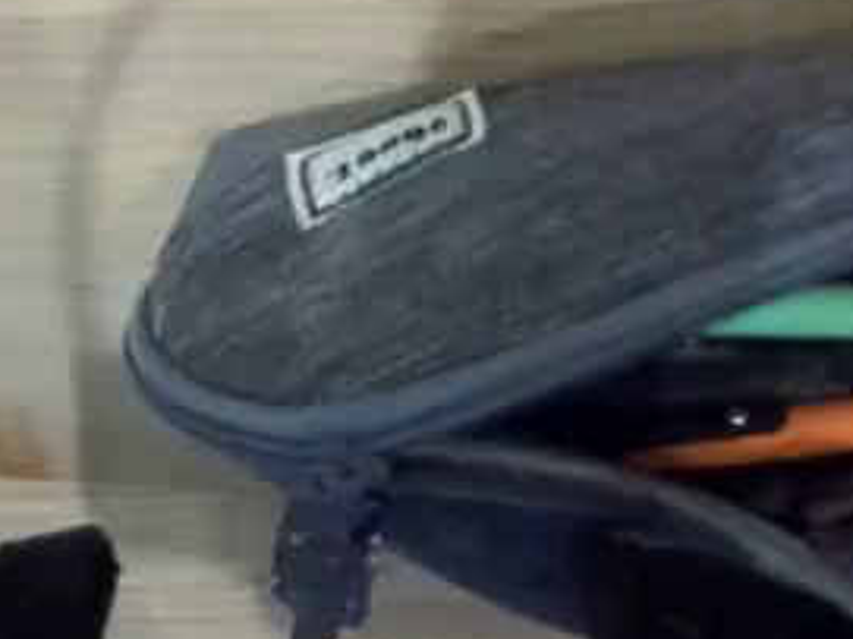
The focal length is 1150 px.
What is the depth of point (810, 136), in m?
0.170
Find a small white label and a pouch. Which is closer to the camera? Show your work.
Small white label: at (338, 168), depth ≈ 20.3 cm
Pouch: at (451, 253), depth ≈ 18.1 cm
Depths: 18.1 < 20.3
Closer: pouch
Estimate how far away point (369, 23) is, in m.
0.241
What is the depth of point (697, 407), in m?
0.212
